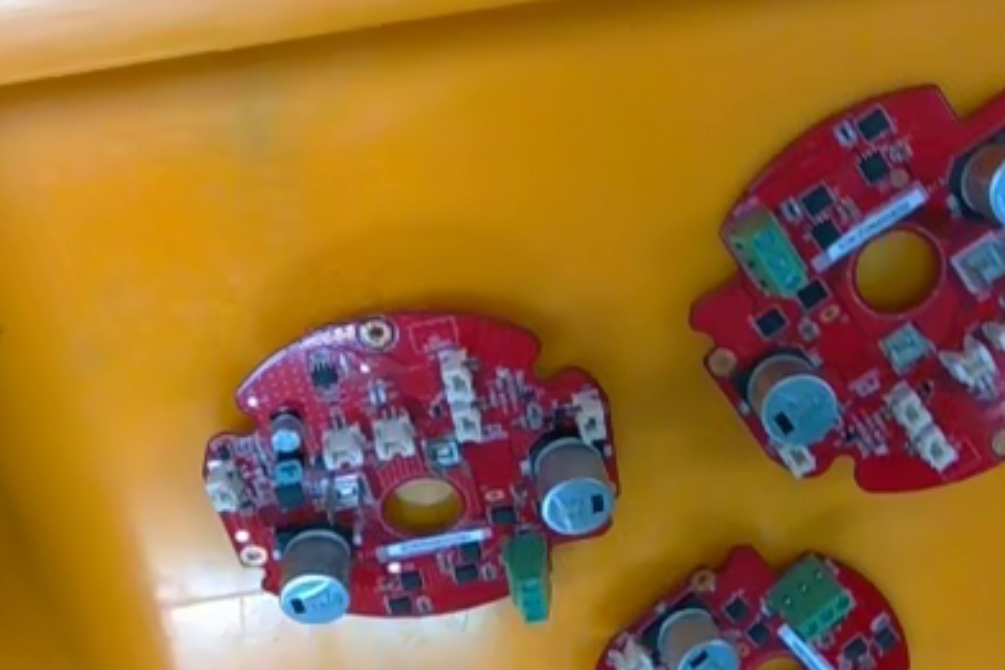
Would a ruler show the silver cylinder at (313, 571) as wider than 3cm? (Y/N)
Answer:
N
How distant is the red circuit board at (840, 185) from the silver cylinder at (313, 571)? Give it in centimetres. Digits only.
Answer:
14.1
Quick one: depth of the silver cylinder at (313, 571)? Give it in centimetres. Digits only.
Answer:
22.2
